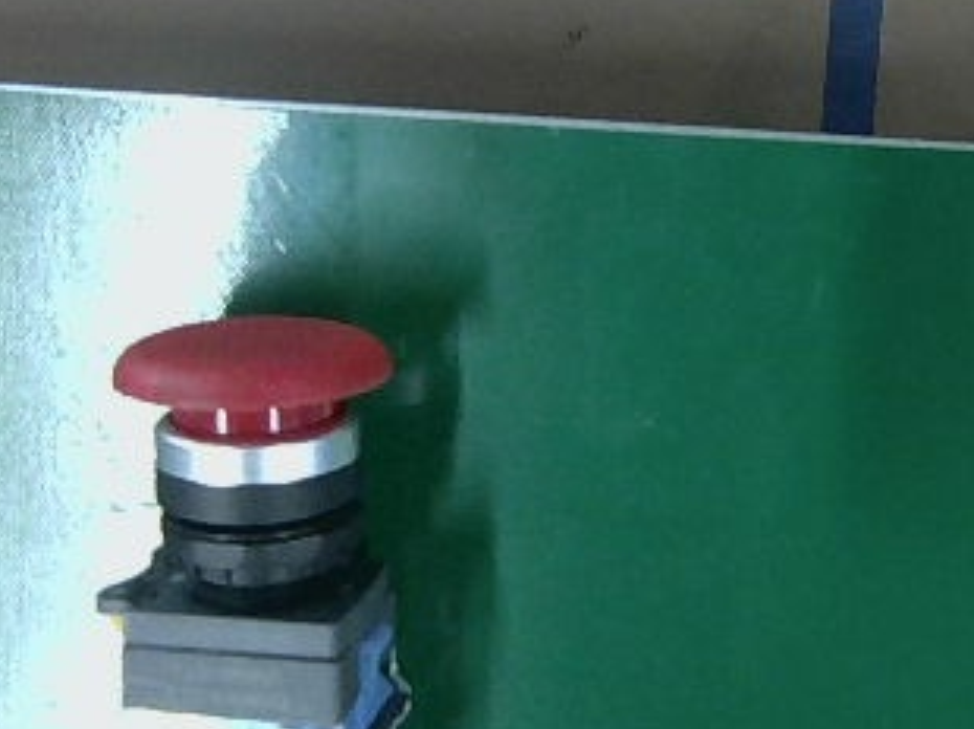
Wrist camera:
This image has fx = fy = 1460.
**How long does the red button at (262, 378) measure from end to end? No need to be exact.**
4 centimeters.

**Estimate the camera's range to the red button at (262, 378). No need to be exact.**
20 centimeters.

